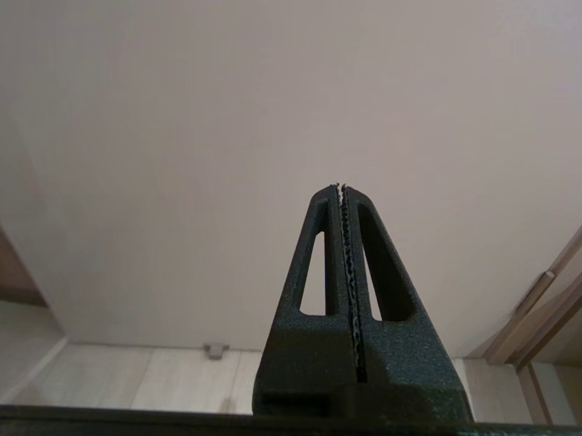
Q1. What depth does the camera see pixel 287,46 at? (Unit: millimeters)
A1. ~436 mm

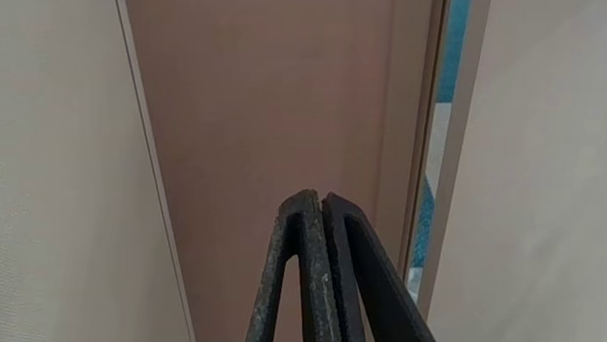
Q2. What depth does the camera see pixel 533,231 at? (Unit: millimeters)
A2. ~610 mm

